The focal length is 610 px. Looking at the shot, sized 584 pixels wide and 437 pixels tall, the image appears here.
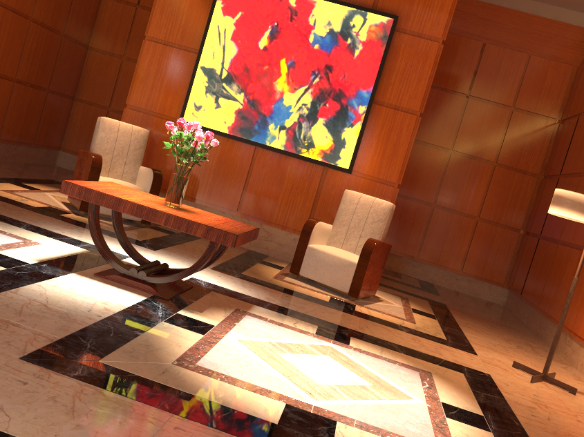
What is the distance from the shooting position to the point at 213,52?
22.0ft

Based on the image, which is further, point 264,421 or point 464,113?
point 464,113

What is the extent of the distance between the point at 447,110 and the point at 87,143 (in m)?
5.37

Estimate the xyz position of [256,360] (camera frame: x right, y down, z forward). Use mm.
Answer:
(-188, 740, 3218)

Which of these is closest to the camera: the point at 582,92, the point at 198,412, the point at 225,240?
the point at 198,412

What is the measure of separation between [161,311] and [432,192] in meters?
5.85

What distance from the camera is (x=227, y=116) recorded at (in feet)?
22.0

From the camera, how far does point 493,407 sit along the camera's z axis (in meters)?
3.63

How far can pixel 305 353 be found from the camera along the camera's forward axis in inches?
141

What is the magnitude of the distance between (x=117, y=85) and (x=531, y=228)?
20.8 ft

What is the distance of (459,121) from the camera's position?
8.59 m

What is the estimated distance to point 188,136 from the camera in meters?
4.00

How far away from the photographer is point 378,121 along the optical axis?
21.5 ft

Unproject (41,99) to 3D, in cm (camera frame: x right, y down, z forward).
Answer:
(-347, -165, 848)

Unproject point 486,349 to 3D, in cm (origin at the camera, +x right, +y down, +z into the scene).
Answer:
(166, 112, 525)

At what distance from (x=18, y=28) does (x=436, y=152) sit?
571cm

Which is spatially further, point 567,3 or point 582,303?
point 567,3

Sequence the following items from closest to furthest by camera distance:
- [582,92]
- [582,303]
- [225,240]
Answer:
1. [225,240]
2. [582,303]
3. [582,92]

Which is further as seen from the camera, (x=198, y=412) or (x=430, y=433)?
(x=430, y=433)

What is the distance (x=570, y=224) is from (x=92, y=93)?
689 cm

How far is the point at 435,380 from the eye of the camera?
151 inches

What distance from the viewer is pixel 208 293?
4327 mm

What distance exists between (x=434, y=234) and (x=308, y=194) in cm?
274
